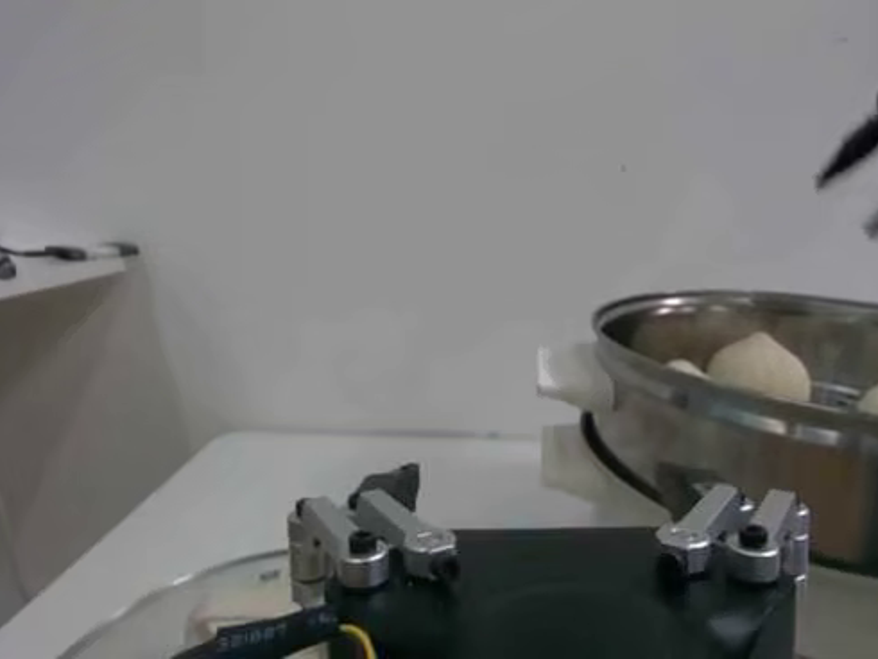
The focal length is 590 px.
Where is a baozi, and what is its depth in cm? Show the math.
Position in the image: (760, 366)
Edges: (717, 351), (808, 375)
Apparent size = sqrt((808 - 717)^2 + (375 - 351)^2) = 94 px
Actual size ≈ 6.6 cm
Distance from the camera = focal length * actual size / apparent size = 590 * 6.6 / 94 = 41.4 cm
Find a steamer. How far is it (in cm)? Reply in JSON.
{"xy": [826, 475], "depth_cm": 25.1}
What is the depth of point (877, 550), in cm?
25.1
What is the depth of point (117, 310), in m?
0.677
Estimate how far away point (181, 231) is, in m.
0.656
